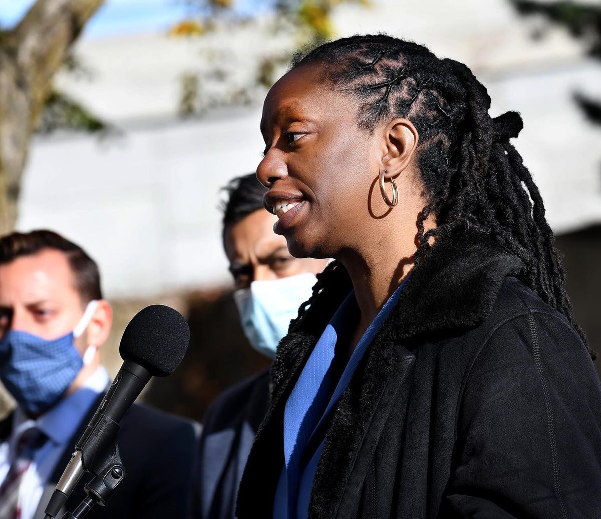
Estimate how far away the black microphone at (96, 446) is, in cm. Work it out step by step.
Edges: (170, 307), (76, 518)
Real size parallel to the image plane ≈ 21.2 cm
Size in pixels = √((170 - 76)² + (518 - 307)²) = 231 px
Focal length ≈ 2190 px
Depth = focal length × real size / size in pixels = 2190 × 21.2 / 231 = 201.0 cm
